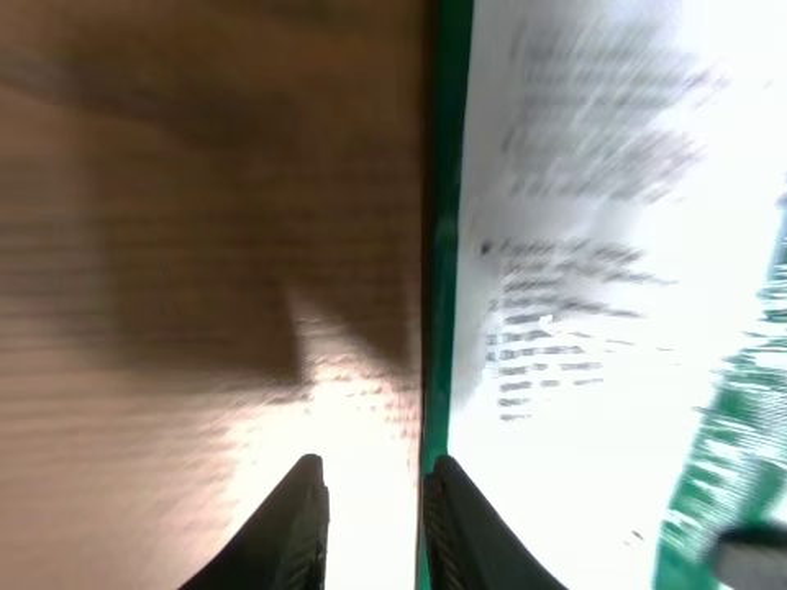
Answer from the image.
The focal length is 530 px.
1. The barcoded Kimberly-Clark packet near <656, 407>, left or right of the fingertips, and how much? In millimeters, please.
Right by 65 millimeters.
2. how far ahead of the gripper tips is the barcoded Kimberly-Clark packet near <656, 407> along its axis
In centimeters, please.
2.6 centimeters.
